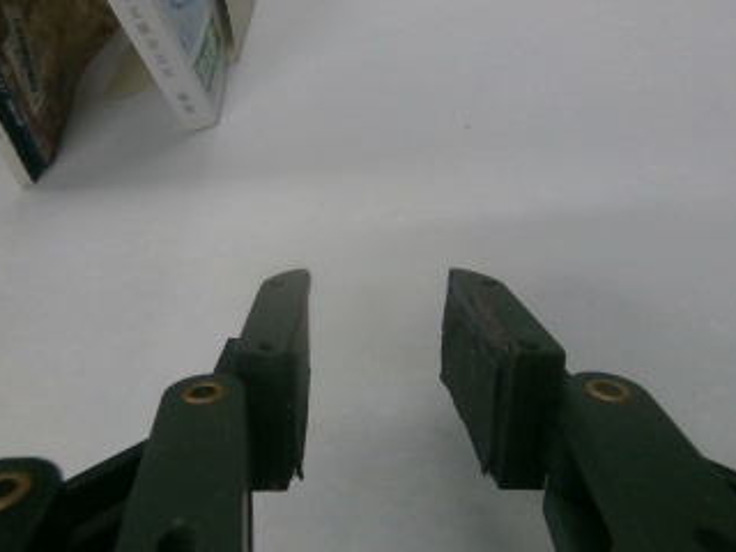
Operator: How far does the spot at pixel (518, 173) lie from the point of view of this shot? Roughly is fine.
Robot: That's 0.16 metres.
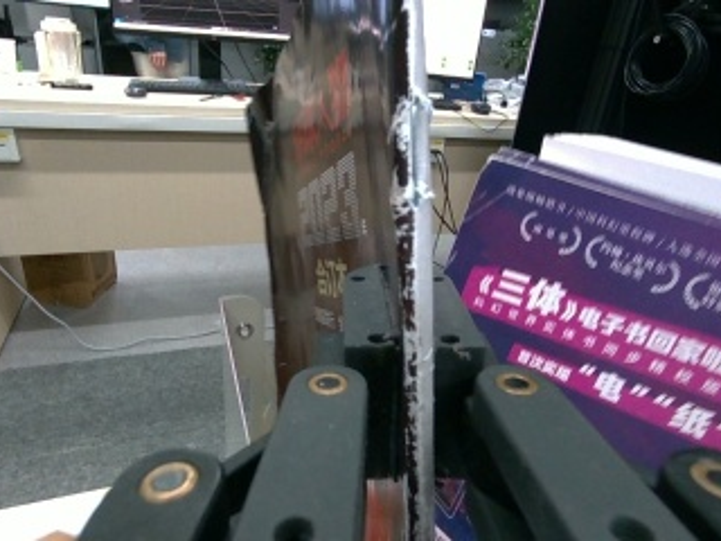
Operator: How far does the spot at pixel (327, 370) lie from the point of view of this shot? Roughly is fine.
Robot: That's 0.07 metres.
